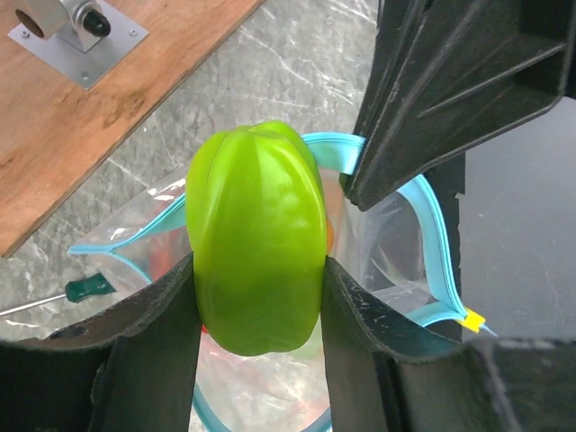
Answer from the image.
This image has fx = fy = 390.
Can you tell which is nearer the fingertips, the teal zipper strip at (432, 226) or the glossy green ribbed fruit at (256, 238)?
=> The glossy green ribbed fruit.
